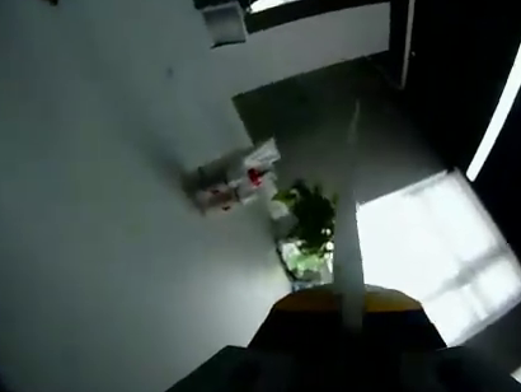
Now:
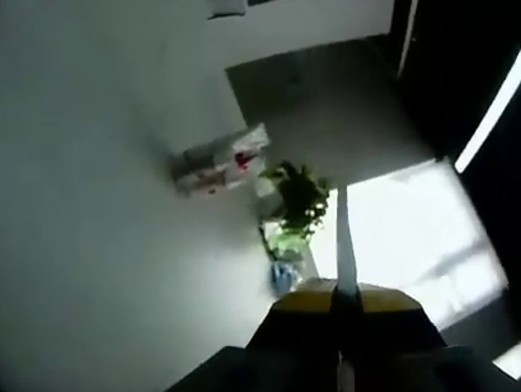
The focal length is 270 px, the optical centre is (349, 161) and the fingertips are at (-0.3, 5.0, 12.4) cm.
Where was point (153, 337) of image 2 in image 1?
[169, 347]
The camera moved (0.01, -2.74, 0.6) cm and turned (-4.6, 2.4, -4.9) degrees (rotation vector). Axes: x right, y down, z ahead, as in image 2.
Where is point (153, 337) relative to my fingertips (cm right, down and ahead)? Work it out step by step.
In image 1: (169, 347)
Lens distortion: too large to triangulate
Depth by eye: about 19.0 cm
Right of the camera: about -21.8 cm
Down from the camera: about 19.5 cm
Offset = (right, down, depth) - fingertips = (-21.8, 19.5, 19.0) - (-0.3, 5.0, 12.4) = (-21.5, 14.5, 6.6) cm
Would closing now pinch that exact spot? no
